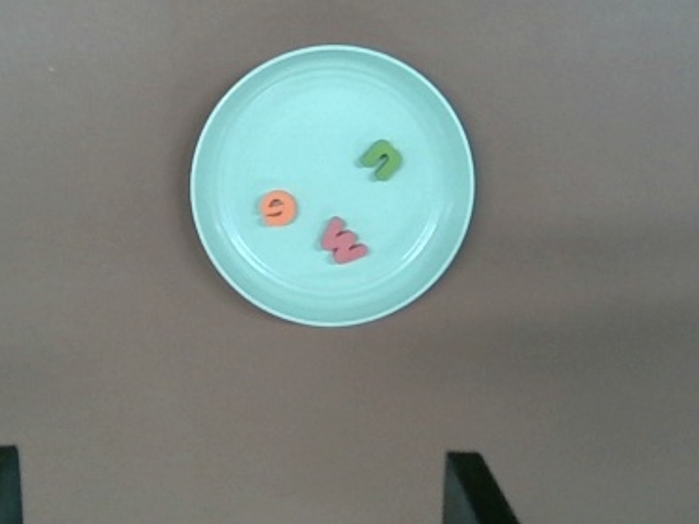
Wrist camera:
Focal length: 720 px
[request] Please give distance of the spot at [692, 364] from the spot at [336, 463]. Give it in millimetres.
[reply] 284 mm
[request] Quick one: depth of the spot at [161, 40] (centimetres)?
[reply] 49.3 cm
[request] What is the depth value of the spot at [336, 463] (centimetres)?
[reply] 57.9 cm
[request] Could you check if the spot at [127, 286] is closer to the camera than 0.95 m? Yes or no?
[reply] yes
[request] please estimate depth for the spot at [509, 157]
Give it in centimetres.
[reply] 53.4 cm
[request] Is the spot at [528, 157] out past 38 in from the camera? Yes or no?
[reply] no
